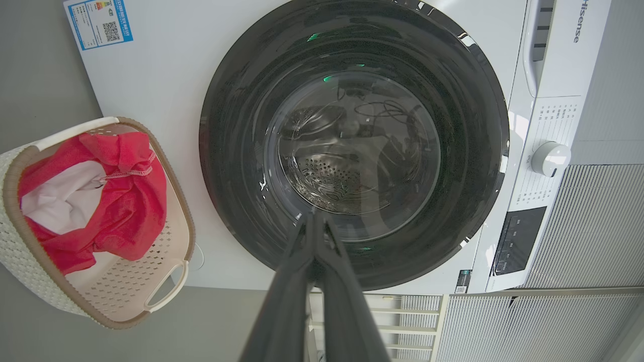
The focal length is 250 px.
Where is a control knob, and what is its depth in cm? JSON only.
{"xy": [551, 158], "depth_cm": 34.8}
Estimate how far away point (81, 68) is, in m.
0.383
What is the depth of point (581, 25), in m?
0.282
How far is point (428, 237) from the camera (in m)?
0.395
